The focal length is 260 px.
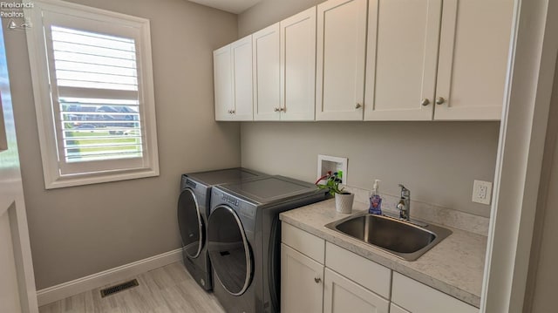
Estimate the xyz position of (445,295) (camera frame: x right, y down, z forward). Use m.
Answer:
(0.60, 0.50, 0.94)

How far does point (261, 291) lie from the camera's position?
63.0 inches

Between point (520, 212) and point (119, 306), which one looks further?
point (119, 306)

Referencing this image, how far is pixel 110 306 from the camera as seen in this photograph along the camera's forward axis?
2.05 meters

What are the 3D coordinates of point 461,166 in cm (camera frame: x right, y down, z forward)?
(96, 5, 136)

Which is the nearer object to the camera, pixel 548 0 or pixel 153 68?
pixel 548 0

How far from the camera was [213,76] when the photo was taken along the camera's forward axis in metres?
2.72

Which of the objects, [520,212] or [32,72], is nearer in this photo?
[520,212]

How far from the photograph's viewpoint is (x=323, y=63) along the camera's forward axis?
1.60m

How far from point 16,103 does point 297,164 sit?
2113mm

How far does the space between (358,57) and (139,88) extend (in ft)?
6.25

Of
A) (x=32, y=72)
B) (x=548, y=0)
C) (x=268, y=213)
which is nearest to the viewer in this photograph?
(x=548, y=0)

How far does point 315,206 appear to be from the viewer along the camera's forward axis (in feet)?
5.75

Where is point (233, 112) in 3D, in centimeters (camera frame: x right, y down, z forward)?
(-43, -42, 247)

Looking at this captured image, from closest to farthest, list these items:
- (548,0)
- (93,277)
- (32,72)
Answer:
(548,0), (32,72), (93,277)

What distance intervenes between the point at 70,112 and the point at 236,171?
4.85 feet

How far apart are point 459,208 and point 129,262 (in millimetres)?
2680

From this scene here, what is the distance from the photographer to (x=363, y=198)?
5.96ft

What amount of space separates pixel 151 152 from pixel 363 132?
1.89m

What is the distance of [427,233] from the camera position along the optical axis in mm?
1383

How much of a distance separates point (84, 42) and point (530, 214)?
2.71 metres

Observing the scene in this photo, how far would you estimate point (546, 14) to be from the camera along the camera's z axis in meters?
0.36

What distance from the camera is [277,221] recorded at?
5.31ft
